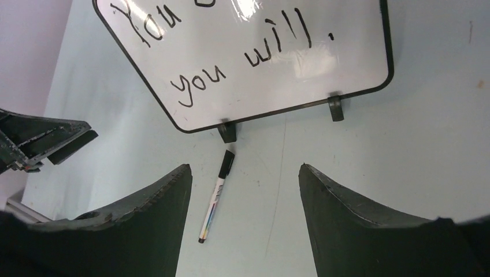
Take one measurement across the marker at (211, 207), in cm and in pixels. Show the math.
Real size ~ 14.4 cm
Edges: (200, 243), (230, 152)
Size in pixels = sqrt((230 - 200)**2 + (243 - 152)**2) = 96 px
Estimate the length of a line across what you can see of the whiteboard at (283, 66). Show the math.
Real size ~ 31.2 cm
Edges: (133, 66), (392, 66)
Size in pixels = 392 - 133 = 259 px
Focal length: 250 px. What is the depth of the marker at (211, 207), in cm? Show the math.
Depth = focal length * real size / size in pixels = 250 * 14.4 / 96 = 37.5 cm
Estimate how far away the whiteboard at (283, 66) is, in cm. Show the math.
Depth = focal length * real size / size in pixels = 250 * 31.2 / 259 = 30.1 cm
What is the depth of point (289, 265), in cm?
31.0
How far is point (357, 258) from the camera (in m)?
0.070
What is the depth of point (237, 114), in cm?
34.2
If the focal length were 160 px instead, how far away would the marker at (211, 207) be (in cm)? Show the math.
Depth = focal length * real size / size in pixels = 160 * 14.4 / 96 = 24.0 cm
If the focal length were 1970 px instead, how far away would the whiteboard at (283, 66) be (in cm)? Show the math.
Depth = focal length * real size / size in pixels = 1970 * 31.2 / 259 = 237.3 cm
